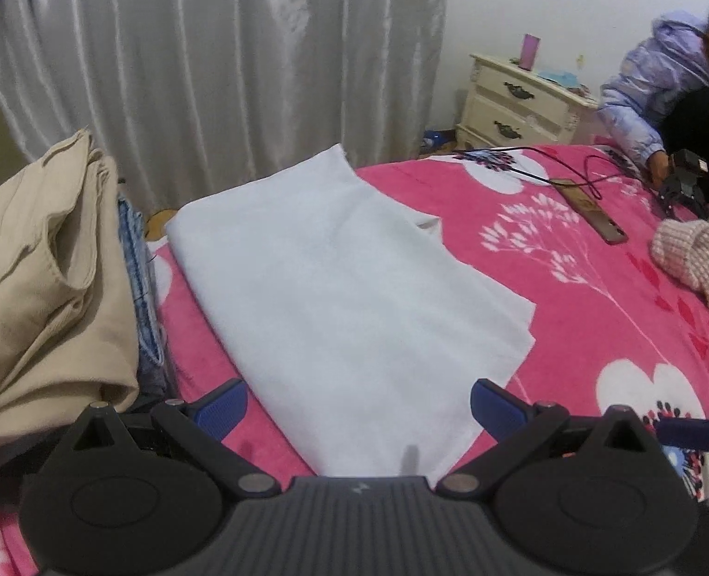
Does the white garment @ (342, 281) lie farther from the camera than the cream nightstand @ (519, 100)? no
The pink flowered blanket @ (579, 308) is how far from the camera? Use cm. 28.9 cm
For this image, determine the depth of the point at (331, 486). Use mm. 59 mm
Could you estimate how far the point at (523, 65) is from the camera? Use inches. 44.6 in
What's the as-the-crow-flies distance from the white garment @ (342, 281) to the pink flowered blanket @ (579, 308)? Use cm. 23.2 cm
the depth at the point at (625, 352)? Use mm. 258 mm
